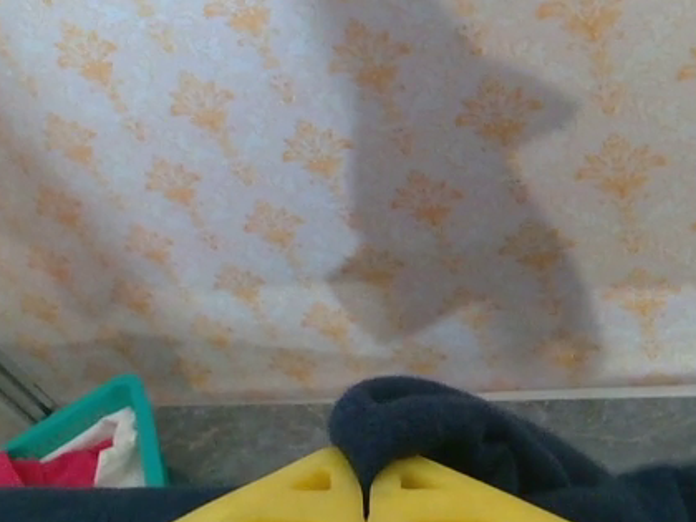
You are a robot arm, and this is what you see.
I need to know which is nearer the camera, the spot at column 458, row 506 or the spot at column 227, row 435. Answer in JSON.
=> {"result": "spot at column 458, row 506"}
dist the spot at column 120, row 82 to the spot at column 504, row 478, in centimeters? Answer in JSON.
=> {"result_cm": 48.0}
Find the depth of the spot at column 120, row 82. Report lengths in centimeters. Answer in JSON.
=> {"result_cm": 50.1}
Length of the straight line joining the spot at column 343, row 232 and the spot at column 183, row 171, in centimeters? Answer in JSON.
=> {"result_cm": 14.6}
